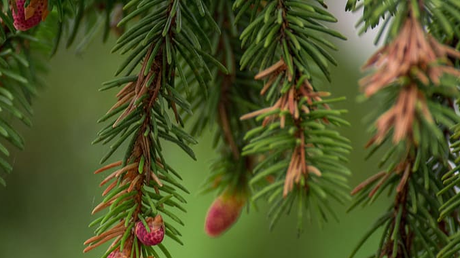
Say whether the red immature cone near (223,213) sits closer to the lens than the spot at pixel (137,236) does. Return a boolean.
False
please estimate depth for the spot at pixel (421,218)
About 0.305 m
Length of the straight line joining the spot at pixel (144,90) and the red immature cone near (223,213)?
About 0.092 m
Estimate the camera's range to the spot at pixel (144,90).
About 0.296 m
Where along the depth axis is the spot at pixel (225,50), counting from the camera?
About 0.362 m
